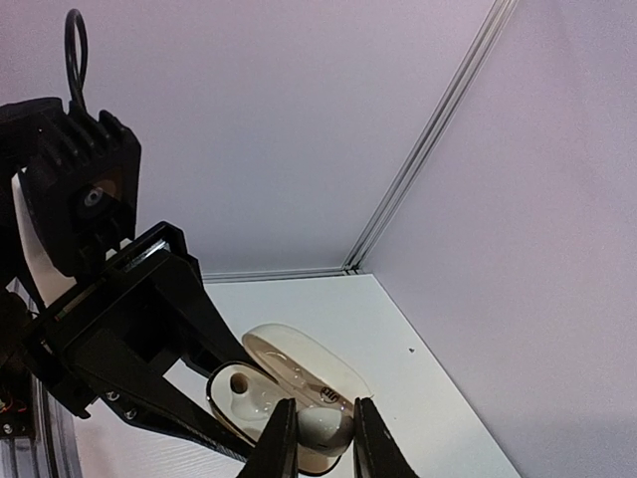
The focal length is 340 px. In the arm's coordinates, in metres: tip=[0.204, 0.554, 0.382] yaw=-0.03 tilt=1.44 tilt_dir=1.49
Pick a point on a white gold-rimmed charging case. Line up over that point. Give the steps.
White gold-rimmed charging case: at (306, 372)
Going straight down, the gripper lands at: (323, 413)
Gap right in the picture ≈ -0.005 m
Gap up in the picture ≈ 0.015 m
Picture right, in the arm's axes = (cos(yaw), sin(yaw)) = (cos(-0.03), sin(-0.03)) = (1.000, -0.030)
Picture up, in the arm's axes = (-sin(yaw), cos(yaw)) = (0.030, 1.000)
Move = gap right · picture right + gap up · picture up = -0.005 · (1.000, -0.030) + 0.015 · (0.030, 1.000) = (-0.005, 0.015) m
Goal = tip + move = (0.204, 0.554) + (-0.005, 0.015) = (0.199, 0.569) m
Distance to move = √((-0.005)² + 0.015²) = 0.016 m
Lined up before moving (within 0.02 m)? 0.016 < 0.02, so yes
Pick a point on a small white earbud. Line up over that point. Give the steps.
Small white earbud: at (325, 430)
Going straight down, the gripper lands at: (323, 413)
Gap right in the picture ≈ -0.003 m
Gap up in the picture ≈ -0.009 m
Picture right, in the arm's axes = (cos(yaw), sin(yaw)) = (cos(-0.03), sin(-0.03)) = (1.000, -0.030)
Picture up, in the arm's axes = (-sin(yaw), cos(yaw)) = (0.030, 1.000)
Move = gap right · picture right + gap up · picture up = -0.003 · (1.000, -0.030) + (-0.009) · (0.030, 1.000) = (-0.003, -0.009) m
Goal = tip + move = (0.204, 0.554) + (-0.003, -0.009) = (0.201, 0.545) m
Distance to move = √((-0.003)² + (-0.009)²) = 0.009 m
Lined up before moving (within 0.02 m)? 0.009 < 0.02, so yes
